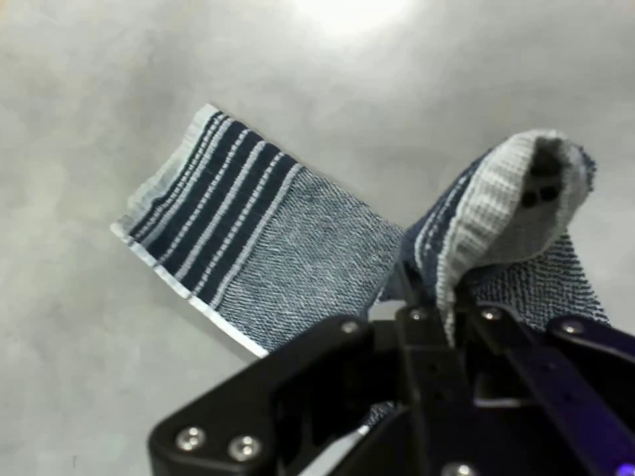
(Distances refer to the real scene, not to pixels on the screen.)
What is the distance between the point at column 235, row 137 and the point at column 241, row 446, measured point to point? 383 mm
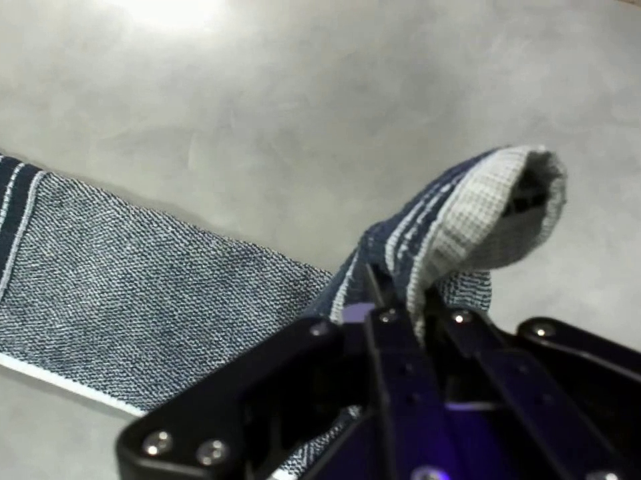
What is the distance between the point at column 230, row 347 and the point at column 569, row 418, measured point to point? 300 mm
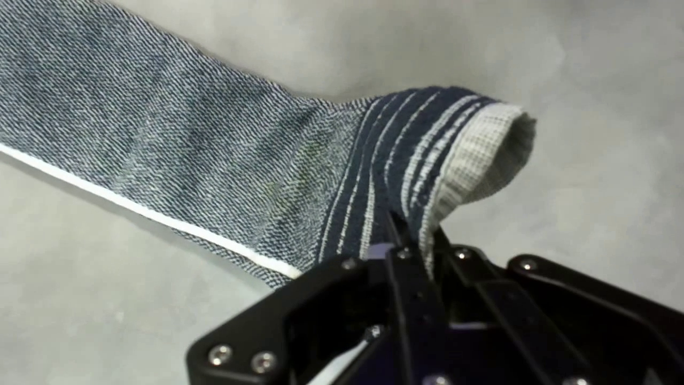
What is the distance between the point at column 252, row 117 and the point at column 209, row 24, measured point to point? 92 mm
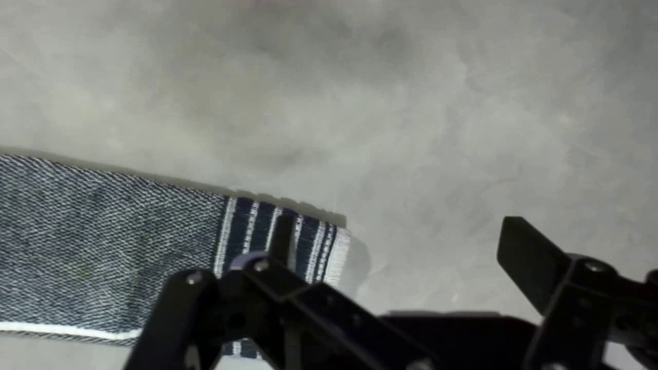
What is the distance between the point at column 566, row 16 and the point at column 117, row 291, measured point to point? 449 mm
